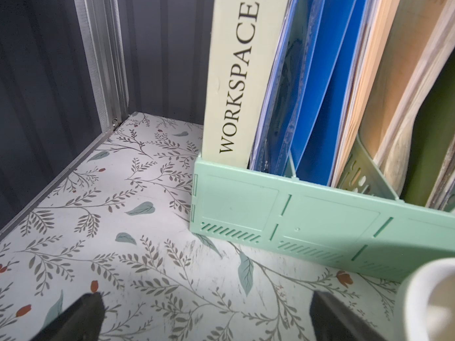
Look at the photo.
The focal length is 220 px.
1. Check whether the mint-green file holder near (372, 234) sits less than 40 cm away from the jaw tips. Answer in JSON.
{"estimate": true}
